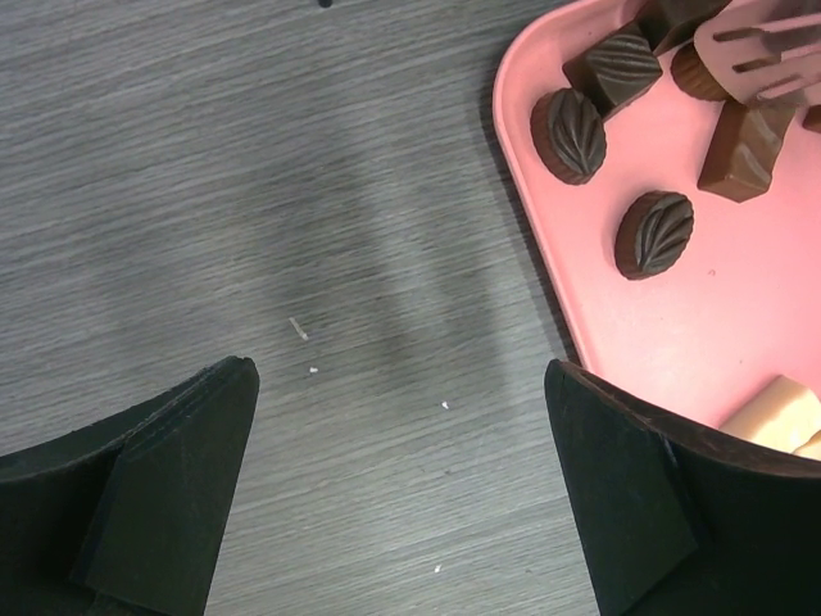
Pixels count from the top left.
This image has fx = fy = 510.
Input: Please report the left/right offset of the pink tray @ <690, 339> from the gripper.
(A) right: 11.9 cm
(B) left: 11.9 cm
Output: (A) right: 11.9 cm
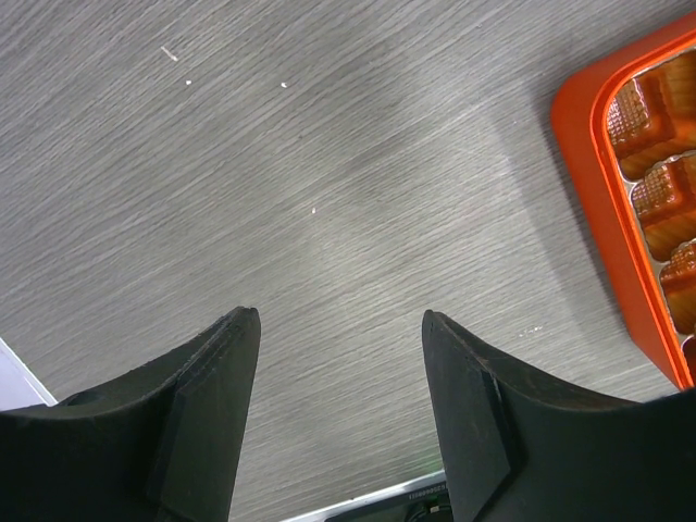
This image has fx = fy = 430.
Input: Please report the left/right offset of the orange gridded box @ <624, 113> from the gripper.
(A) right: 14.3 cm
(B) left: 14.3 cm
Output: (A) right: 14.3 cm
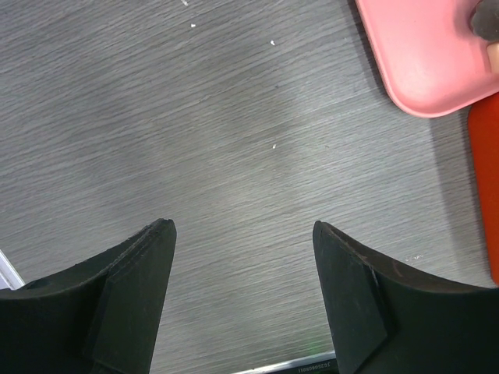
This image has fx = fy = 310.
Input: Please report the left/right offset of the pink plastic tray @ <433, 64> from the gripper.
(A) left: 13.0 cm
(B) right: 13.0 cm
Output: (B) right: 13.0 cm
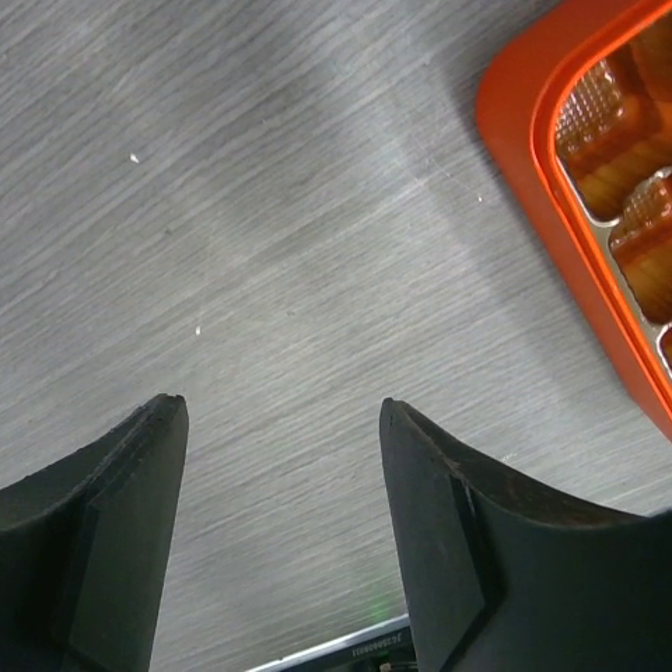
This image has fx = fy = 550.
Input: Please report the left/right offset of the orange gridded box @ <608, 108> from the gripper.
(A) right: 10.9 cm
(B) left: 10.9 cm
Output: (A) right: 10.9 cm
